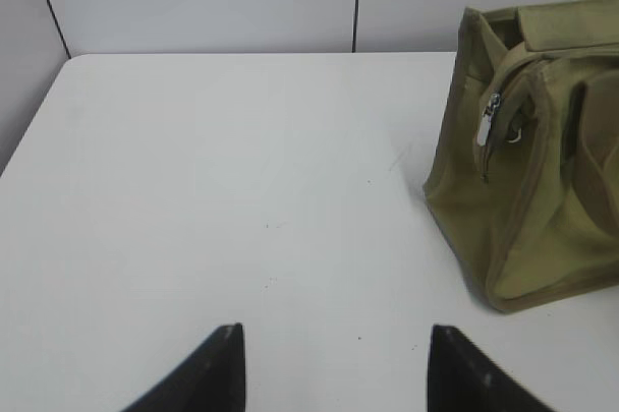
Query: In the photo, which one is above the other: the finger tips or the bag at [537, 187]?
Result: the bag at [537, 187]
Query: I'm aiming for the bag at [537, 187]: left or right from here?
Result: right
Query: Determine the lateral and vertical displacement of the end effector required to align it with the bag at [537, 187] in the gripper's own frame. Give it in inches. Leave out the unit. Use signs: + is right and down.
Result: [5.3, 0.9]
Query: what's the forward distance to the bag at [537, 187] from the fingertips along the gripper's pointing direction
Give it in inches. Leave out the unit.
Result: 8.6
